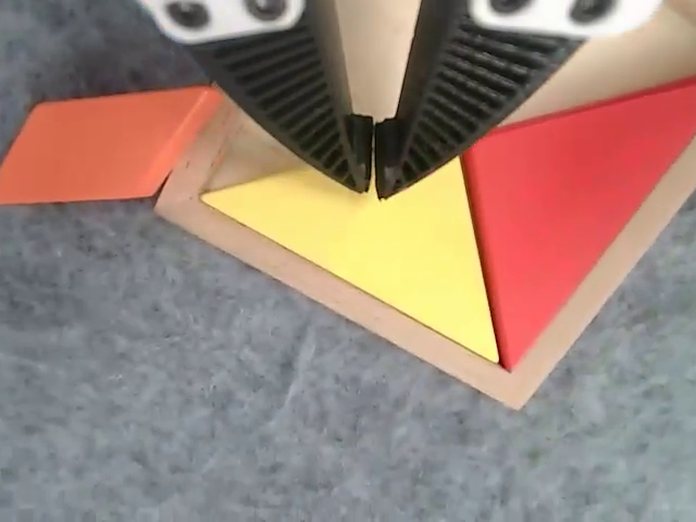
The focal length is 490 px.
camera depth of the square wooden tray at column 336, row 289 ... 145 mm.
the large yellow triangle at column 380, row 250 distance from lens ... 142 mm.
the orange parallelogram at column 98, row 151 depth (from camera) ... 123 mm.
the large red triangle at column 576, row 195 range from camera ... 134 mm.
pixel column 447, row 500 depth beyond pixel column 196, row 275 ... 23 mm.
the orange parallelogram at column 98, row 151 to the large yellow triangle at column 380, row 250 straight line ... 77 mm.
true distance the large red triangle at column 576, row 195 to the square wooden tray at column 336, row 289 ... 71 mm.
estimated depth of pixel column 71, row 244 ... 144 mm.
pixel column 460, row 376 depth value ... 152 mm.
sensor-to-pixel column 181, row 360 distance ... 155 mm.
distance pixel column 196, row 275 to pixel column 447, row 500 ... 113 mm.
